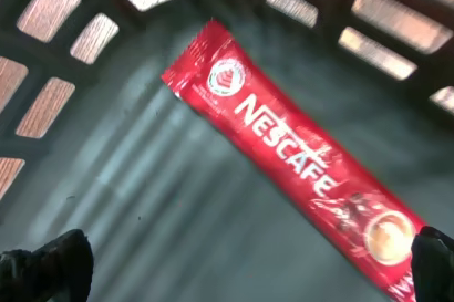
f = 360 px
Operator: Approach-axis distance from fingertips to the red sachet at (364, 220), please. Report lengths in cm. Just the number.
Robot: 3.1
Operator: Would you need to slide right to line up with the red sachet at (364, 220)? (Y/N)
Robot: Y
